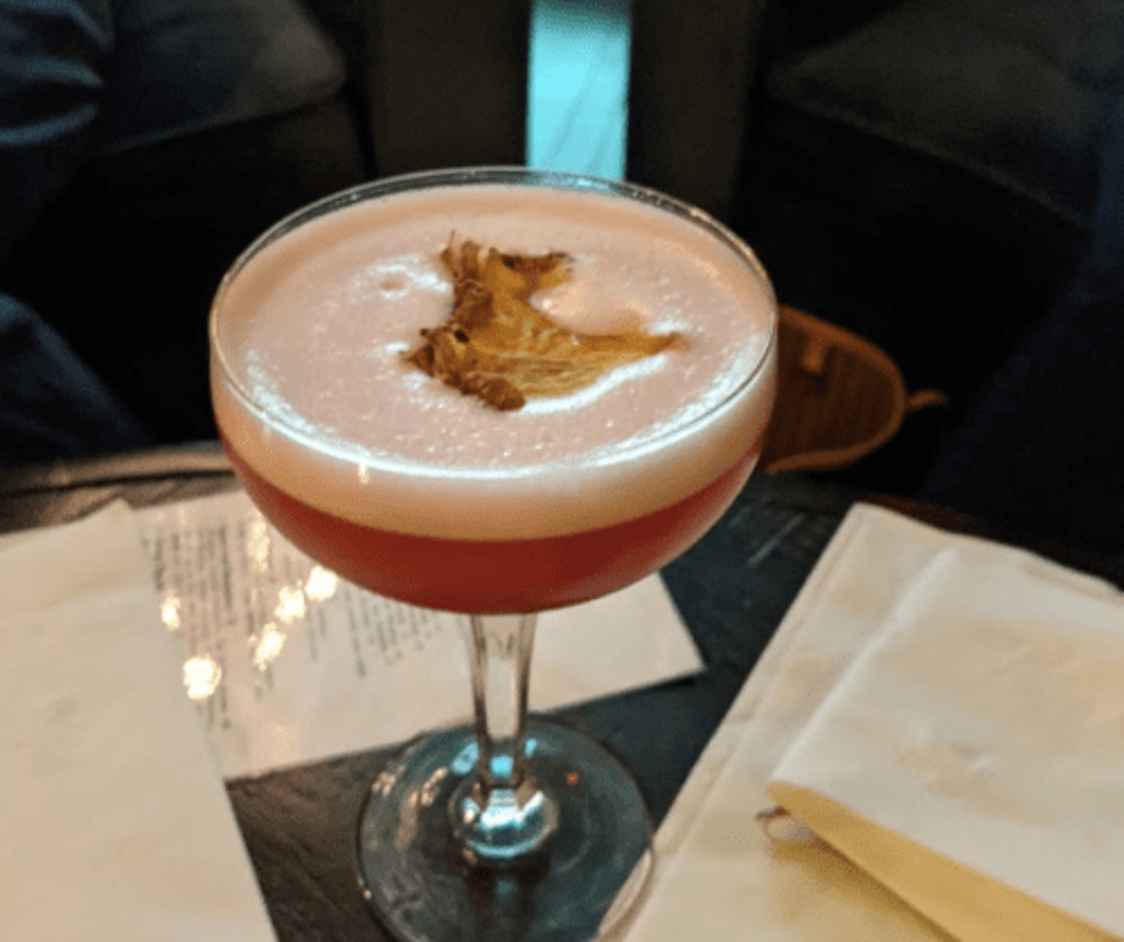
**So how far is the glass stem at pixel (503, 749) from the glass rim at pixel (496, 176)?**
around 10.9 cm

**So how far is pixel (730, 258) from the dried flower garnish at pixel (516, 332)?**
around 4.3 cm

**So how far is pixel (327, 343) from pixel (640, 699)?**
around 10.9 cm

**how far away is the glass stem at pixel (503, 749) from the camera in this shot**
around 35.4 cm

